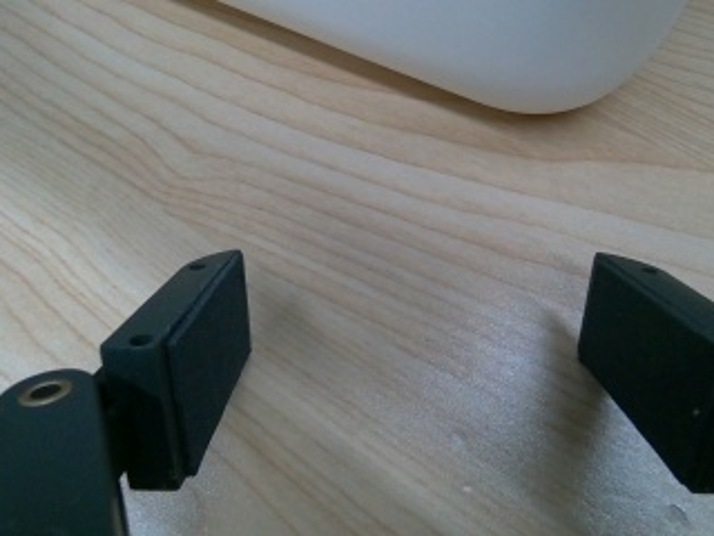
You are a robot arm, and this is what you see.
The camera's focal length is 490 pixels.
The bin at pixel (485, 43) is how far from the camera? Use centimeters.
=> 10.9cm
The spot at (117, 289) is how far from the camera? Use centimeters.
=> 11.2cm
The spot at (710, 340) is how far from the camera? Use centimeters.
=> 6.0cm
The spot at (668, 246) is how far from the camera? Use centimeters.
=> 11.2cm
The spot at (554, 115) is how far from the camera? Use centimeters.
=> 13.3cm
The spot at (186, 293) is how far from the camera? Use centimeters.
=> 7.5cm
